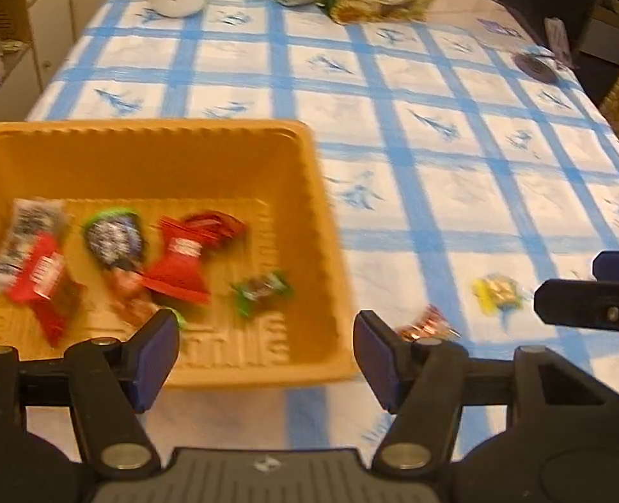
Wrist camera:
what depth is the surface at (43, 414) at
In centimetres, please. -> 25.3 cm.
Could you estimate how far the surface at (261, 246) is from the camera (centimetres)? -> 36.7 cm.
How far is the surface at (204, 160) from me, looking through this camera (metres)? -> 0.363 m.
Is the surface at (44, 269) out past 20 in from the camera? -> No.
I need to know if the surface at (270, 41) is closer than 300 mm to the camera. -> No.
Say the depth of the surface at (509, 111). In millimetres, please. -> 569 mm.
